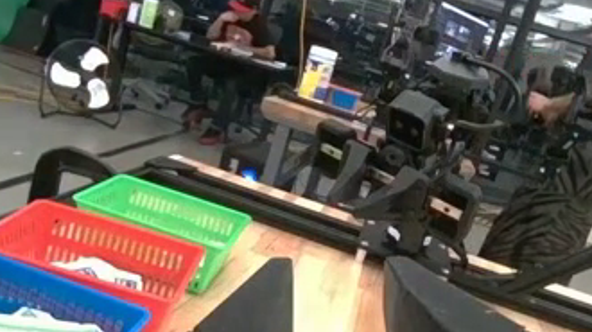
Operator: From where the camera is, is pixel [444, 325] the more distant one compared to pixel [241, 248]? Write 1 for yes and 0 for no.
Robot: 0
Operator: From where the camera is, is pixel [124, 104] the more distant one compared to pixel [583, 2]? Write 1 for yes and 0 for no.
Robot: 1
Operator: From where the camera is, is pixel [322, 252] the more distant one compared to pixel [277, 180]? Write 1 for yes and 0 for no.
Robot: 0
